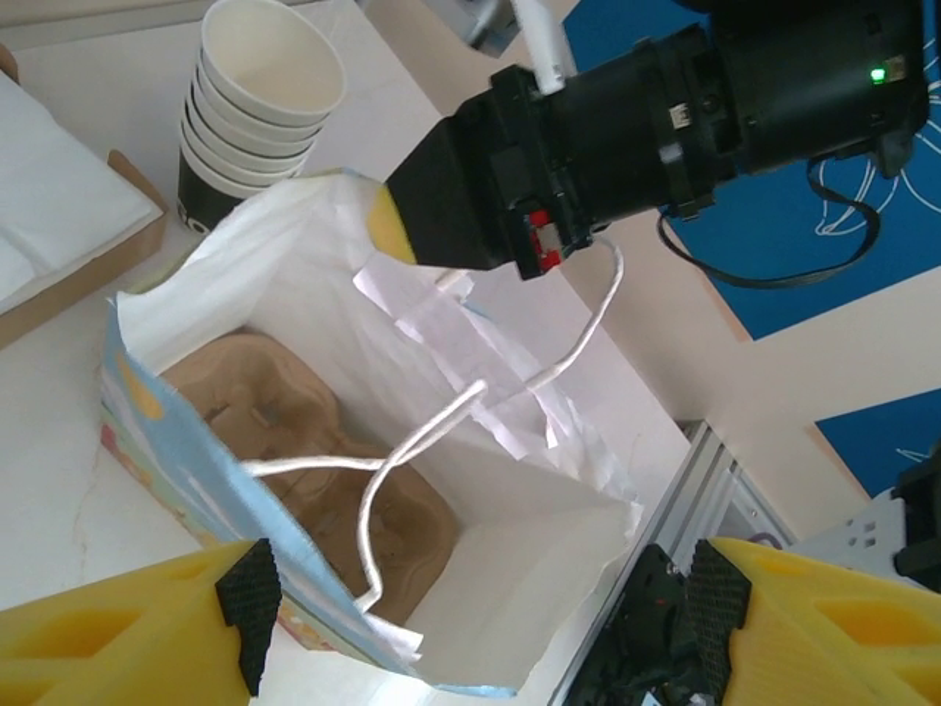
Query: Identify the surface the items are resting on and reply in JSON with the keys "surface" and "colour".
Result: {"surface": "tabletop", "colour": "white"}
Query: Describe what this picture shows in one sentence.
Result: A robot gripper with yellow fingers is over an open paper bag holding a brown moulded cup carrier, with a stack of paper cups beside it and another black robot arm reaching in from above.
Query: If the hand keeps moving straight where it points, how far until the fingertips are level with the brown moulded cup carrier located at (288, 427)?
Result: That'd be 0.288 metres.
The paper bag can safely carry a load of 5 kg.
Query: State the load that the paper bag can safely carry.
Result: The paper bag can safely carry 5 kg.
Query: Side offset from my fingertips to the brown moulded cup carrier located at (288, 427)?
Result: I'd say 0.137 metres to the left.
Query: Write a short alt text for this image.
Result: Robot grippers around an open paper bag with white rope handles, next to stacked paper cups.
